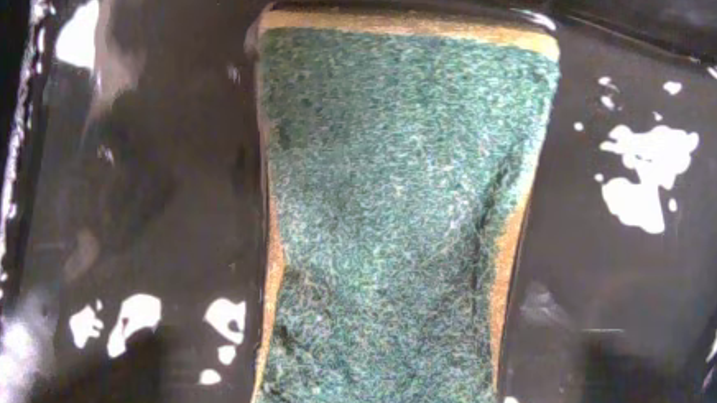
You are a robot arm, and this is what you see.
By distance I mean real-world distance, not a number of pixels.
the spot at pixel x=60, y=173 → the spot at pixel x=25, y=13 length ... 36 mm
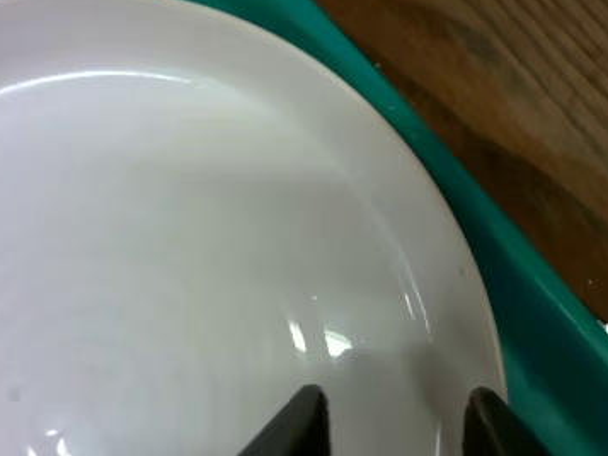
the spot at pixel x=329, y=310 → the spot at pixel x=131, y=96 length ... 69 mm
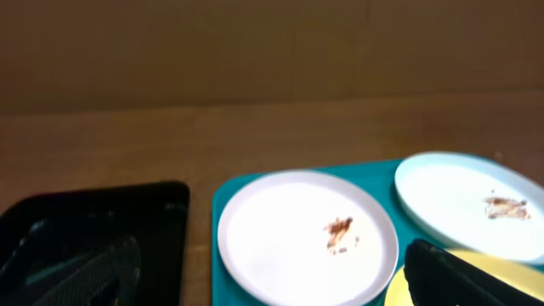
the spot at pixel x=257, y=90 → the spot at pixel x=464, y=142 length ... 409 mm
